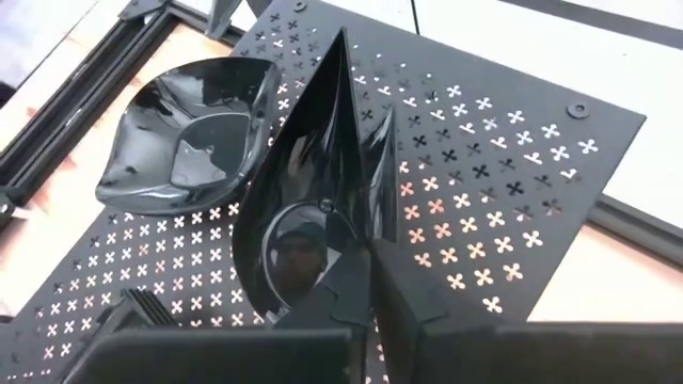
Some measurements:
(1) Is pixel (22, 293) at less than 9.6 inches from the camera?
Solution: No.
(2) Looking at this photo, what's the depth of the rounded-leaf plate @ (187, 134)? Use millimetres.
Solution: About 192 millimetres.
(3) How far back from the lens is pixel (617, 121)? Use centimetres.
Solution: About 14.9 centimetres from the camera.
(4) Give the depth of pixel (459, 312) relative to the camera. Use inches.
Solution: Somewhere near 2.5 inches.
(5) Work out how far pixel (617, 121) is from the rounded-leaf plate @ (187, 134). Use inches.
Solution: 8.2 inches or so.
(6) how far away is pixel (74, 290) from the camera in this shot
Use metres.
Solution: About 0.195 metres from the camera.
